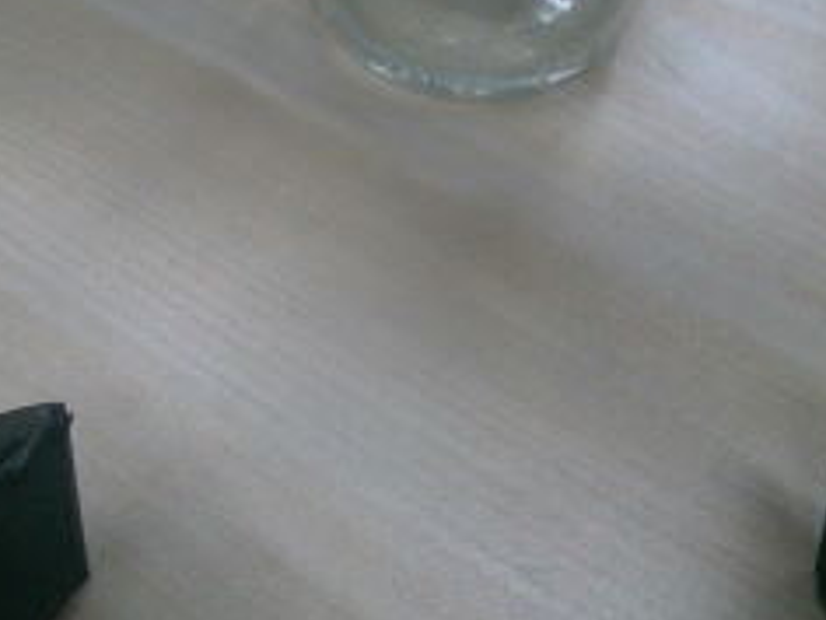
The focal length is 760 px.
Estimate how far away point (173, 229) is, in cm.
12.3
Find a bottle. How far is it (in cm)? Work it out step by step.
Pixel: (474, 26)
Edge pixels: (330, 26), (624, 26)
Apparent size = 624 - 330 = 294 px
Actual size: about 5.6 cm
Depth = focal length * actual size / apparent size = 760 * 5.6 / 294 = 14.5 cm
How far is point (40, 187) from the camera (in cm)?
12.7
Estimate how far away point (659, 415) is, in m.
0.108
